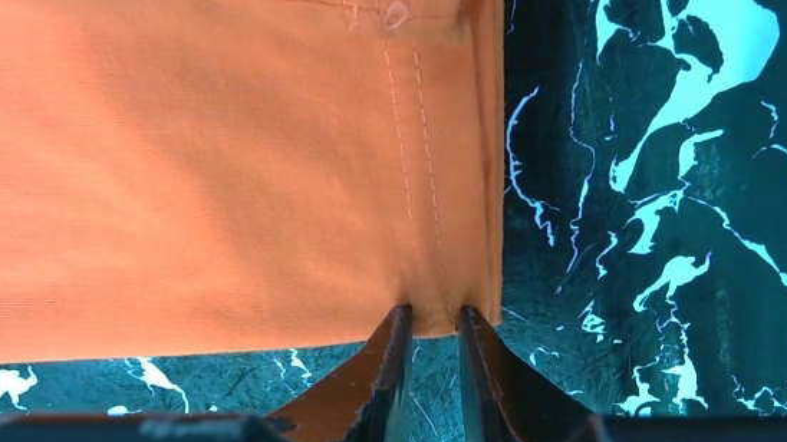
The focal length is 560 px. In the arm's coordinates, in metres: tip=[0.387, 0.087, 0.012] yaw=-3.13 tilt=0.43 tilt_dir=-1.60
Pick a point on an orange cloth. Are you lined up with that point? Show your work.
Orange cloth: at (239, 96)
Spot straight below the gripper: (434, 318)
Error right in the image ≈ -0.042 m
Error up in the image ≈ 0.059 m
Image right, in the arm's axes = (cos(yaw), sin(yaw)) = (cos(-3.13), sin(-3.13)) = (-1.000, -0.012)
Image up, in the arm's axes = (-sin(yaw), cos(yaw)) = (0.012, -1.000)
Move = error right × image right + error up × image up = -0.042 × (-1.000, -0.012) + 0.059 × (0.012, -1.000) = (0.043, -0.058) m
New position = tip + move = (0.387, 0.087) + (0.043, -0.058) = (0.430, 0.029) m
Distance to move = √(0.043² + (-0.058)²) = 0.072 m
Lined up (within 0.02 m)? 0.072 ≥ 0.02, so no
